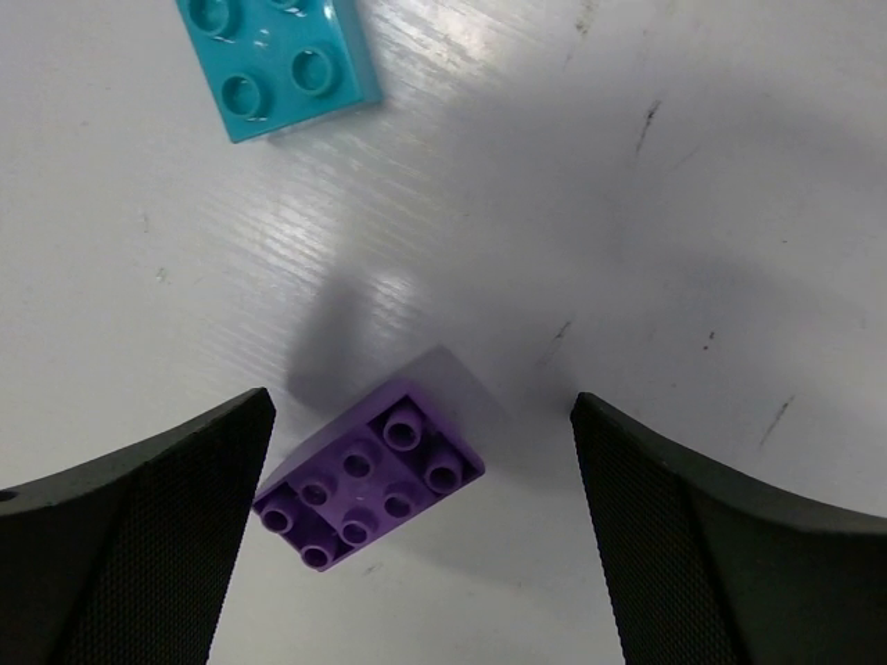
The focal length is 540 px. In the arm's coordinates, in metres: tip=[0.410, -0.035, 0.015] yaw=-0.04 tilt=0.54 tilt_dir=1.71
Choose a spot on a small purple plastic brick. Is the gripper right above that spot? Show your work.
Small purple plastic brick: at (372, 480)
Going straight down, the gripper lands at: (419, 400)
Offset right in the picture ≈ -0.011 m
Offset up in the picture ≈ -0.018 m
Picture right, in the arm's axes = (cos(yaw), sin(yaw)) = (cos(-0.04), sin(-0.04)) = (0.999, -0.040)
Picture up, in the arm's axes = (-sin(yaw), cos(yaw)) = (0.040, 0.999)
Move = offset right × picture right + offset up × picture up = -0.011 × (0.999, -0.040) + (-0.018) × (0.040, 0.999) = (-0.012, -0.018) m
Target = tip + move = (0.410, -0.035) + (-0.012, -0.018) = (0.398, -0.053) m
Length of the move = √((-0.012)² + (-0.018)²) = 0.022 m
Lined up (within 0.02 m)? 0.022 ≥ 0.02, so no
